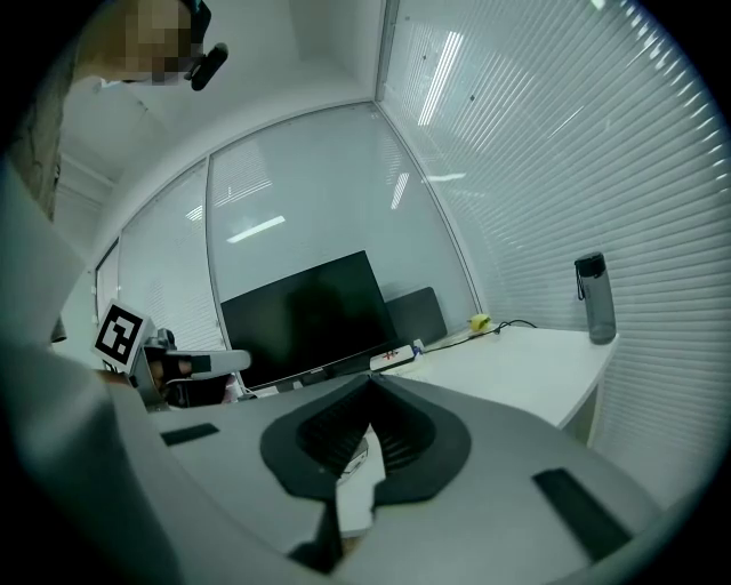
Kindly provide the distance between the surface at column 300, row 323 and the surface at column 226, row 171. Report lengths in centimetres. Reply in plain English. ~113 centimetres
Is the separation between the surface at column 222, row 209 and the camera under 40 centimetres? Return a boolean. False
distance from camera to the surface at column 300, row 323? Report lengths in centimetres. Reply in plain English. About 58 centimetres from the camera.
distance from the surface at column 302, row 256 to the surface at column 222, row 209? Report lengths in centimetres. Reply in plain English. roughly 62 centimetres
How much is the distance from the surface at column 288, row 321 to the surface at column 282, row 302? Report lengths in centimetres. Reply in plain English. roughly 7 centimetres
